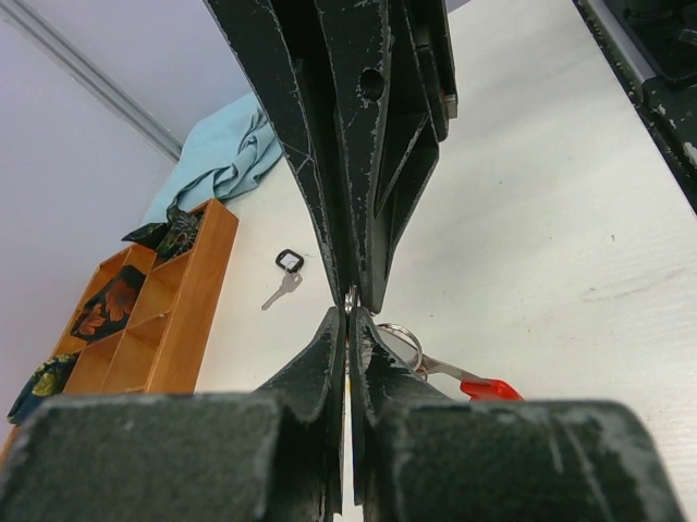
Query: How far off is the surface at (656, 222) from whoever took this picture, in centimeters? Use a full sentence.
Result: The surface at (656, 222) has a depth from the camera of 26.0cm.
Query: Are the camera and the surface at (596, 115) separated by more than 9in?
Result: yes
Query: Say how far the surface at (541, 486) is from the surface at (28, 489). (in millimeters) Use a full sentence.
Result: The real-world distance between the surface at (541, 486) and the surface at (28, 489) is approximately 36mm.
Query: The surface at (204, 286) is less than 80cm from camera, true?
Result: yes
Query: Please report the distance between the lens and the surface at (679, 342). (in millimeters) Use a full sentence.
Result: Relative to the camera, the surface at (679, 342) sits at a depth of 219mm.
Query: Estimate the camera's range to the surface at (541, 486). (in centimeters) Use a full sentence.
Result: The surface at (541, 486) lies at roughly 2.9cm from the camera.
